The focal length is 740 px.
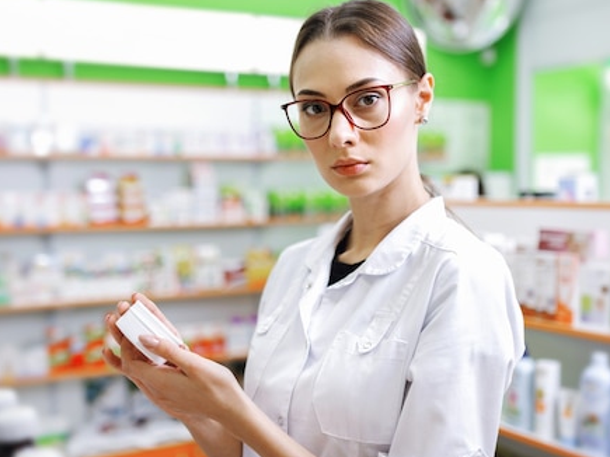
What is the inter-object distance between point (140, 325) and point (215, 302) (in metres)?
4.51

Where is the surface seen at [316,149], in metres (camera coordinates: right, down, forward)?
(0.02, -0.12, 1.14)

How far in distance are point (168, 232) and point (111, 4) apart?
162 centimetres

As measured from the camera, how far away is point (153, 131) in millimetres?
5060

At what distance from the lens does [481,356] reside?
1.05 meters

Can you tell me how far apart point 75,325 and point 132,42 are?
200cm

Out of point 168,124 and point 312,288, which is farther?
point 168,124

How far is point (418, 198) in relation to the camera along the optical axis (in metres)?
1.26

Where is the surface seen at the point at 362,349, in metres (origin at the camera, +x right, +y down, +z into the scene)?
(0.09, 0.19, 1.14)

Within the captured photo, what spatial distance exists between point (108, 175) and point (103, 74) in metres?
0.73

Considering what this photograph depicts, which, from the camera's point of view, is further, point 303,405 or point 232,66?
point 232,66

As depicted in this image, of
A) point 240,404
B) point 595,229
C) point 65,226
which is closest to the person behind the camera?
point 240,404

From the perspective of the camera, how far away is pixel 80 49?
196 inches

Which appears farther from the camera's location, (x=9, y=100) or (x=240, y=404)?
(x=9, y=100)

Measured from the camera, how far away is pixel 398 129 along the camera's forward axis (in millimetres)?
1131

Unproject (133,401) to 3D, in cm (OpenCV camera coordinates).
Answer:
(-119, 121, 512)

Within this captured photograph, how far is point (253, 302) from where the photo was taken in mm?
5656

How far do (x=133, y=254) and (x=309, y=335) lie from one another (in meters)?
4.04

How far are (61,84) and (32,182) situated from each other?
686mm

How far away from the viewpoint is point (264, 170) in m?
5.68

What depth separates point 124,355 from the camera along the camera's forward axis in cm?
106

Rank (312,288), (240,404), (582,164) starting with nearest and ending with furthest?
(240,404) → (312,288) → (582,164)

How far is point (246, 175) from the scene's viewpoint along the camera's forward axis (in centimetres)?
562
